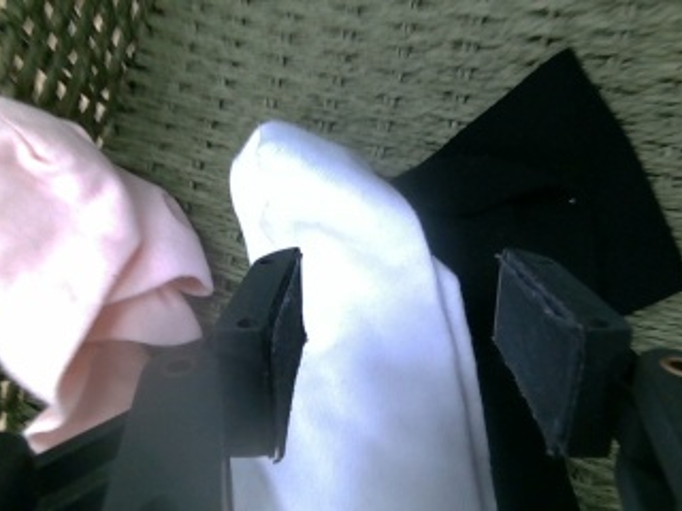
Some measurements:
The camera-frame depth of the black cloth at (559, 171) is 0.15 m.
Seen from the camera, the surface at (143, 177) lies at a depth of 0.22 m.
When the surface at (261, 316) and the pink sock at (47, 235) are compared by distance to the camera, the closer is the surface at (261, 316).
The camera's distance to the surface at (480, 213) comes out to 0.16 m.
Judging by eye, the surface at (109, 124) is 0.23 m from the camera.
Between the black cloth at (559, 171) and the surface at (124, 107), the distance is 0.20 m.
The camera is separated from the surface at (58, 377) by 0.15 m.
